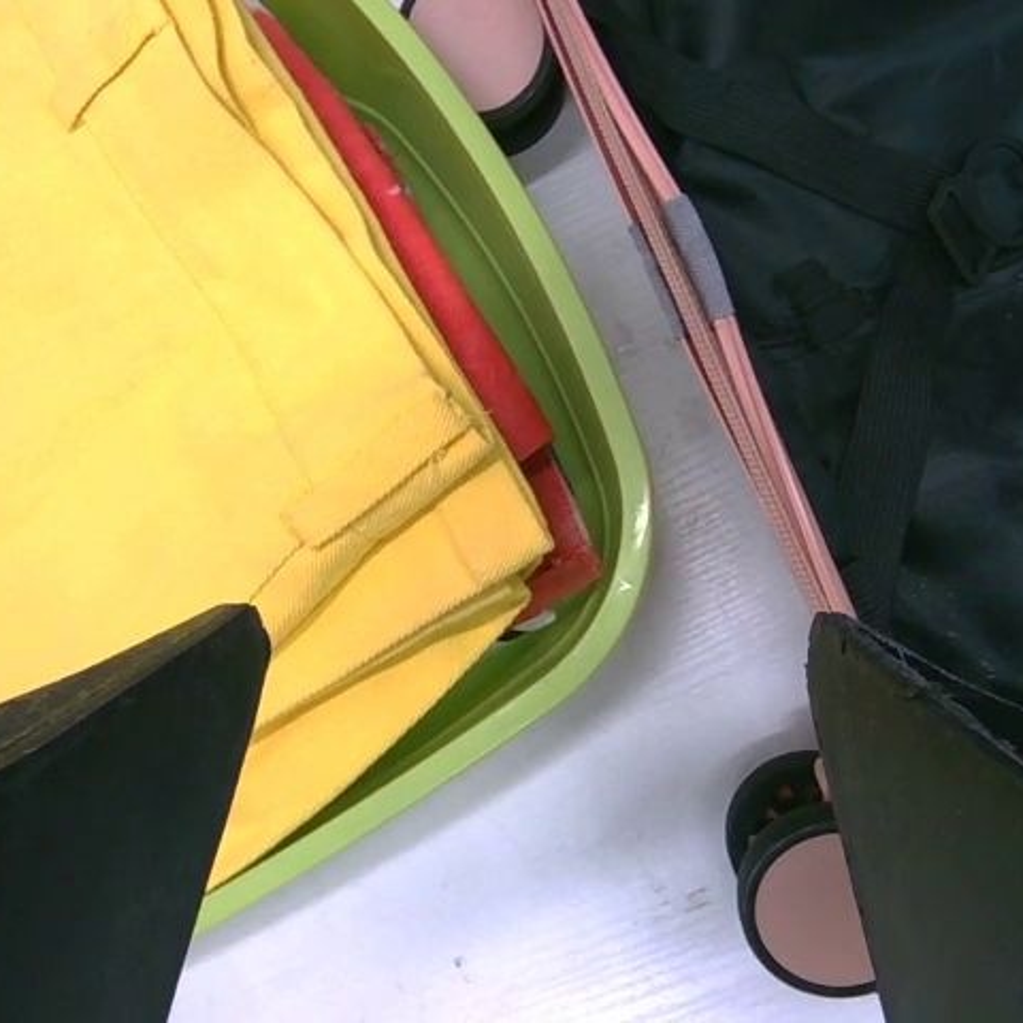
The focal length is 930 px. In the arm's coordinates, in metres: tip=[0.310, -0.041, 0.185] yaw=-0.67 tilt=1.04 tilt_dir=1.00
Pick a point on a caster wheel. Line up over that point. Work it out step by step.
Caster wheel: pixel (798, 906)
Going straight down, the gripper lands at: (612, 640)
Error right in the image ~ 0.048 m
Error up in the image ~ -0.074 m
Image right, in the arm's axes = (cos(yaw), sin(yaw)) = (cos(-0.67), sin(-0.67)) = (0.784, -0.621)
Image up, in the arm's axes = (-sin(yaw), cos(yaw)) = (0.621, 0.784)
Move = error right * image right + error up * image up = 0.048 * (0.784, -0.621) + (-0.074) * (0.621, 0.784) = (-0.008, -0.088) m
New position = tip + move = (0.310, -0.041) + (-0.008, -0.088) = (0.302, -0.129) m
Length of the move = sqrt((-0.008)**2 + (-0.088)**2) = 0.088 m
Lined up before moving (within 0.02 m)? 0.088 >= 0.02, so no
